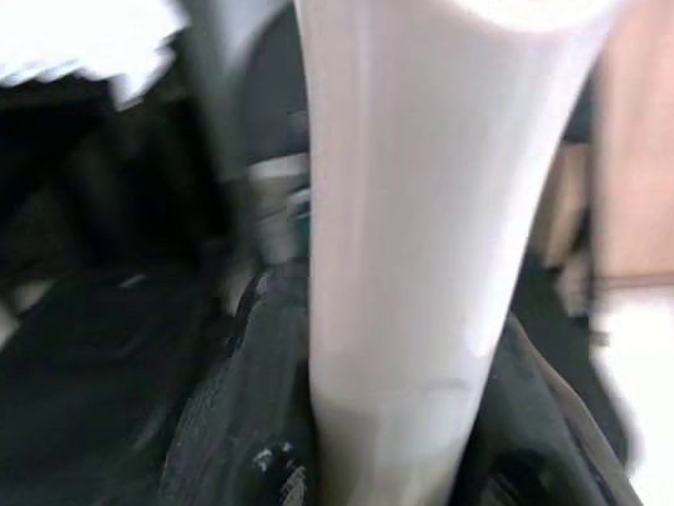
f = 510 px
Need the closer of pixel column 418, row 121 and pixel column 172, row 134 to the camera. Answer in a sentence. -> Pixel column 418, row 121 is closer to the camera.
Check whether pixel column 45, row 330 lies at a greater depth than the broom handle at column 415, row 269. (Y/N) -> Y
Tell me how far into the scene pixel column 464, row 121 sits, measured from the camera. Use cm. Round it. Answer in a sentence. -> It's 5 cm away.
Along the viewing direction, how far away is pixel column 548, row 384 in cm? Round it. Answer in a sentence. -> Its depth is about 6 cm.
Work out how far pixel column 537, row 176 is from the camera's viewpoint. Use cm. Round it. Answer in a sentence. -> Pixel column 537, row 176 sits about 6 cm away.
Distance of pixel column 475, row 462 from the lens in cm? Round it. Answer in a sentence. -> It's 6 cm away.
